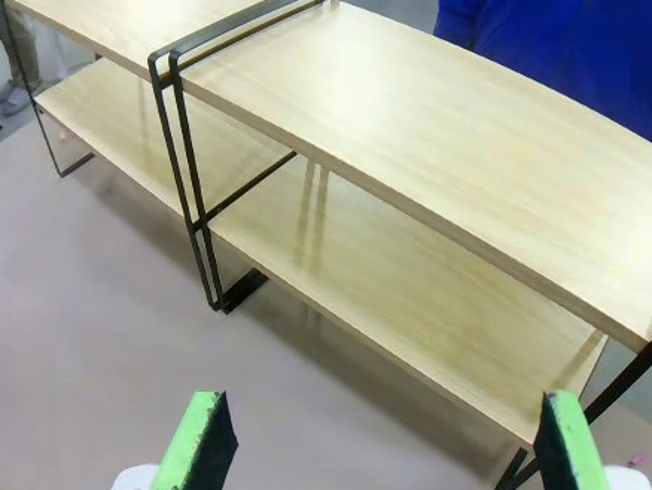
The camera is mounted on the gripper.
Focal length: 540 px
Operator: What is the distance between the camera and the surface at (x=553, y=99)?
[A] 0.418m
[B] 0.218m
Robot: [A]
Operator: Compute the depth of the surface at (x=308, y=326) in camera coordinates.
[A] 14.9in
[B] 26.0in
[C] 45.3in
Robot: [B]
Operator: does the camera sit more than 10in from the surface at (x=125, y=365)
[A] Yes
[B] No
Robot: [A]
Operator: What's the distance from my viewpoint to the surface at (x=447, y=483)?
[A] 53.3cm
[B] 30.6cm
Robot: [A]
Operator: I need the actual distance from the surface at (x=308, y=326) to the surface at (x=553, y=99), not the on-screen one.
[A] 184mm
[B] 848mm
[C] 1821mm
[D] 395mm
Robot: [D]
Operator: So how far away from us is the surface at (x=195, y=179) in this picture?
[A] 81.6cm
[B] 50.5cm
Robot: [B]
